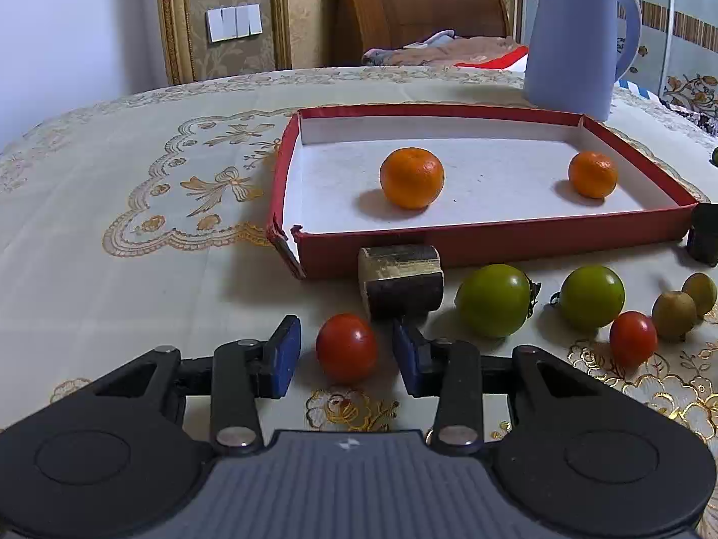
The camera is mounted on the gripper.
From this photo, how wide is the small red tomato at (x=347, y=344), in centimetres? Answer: ~2.4 centimetres
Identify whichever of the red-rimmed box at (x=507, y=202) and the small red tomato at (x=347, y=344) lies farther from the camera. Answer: The red-rimmed box
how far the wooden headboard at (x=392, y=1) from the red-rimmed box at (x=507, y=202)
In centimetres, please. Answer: ~134.3 centimetres
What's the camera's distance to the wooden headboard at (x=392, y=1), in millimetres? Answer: ~1273 millimetres
